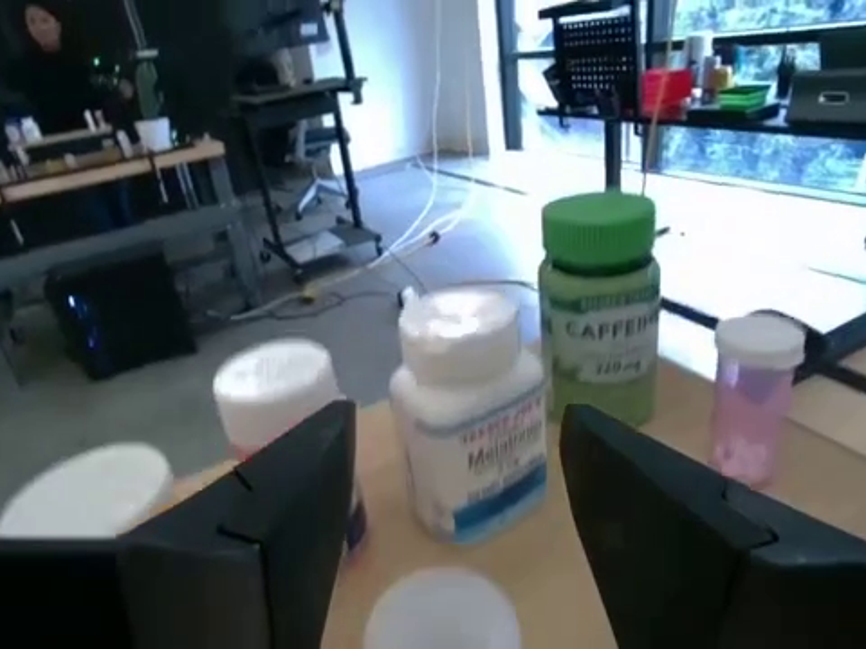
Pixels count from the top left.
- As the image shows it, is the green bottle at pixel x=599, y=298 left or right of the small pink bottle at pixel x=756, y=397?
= left
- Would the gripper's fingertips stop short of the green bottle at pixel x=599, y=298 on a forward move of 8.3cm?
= Yes.
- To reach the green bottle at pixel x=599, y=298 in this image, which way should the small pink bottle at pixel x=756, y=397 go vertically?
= up
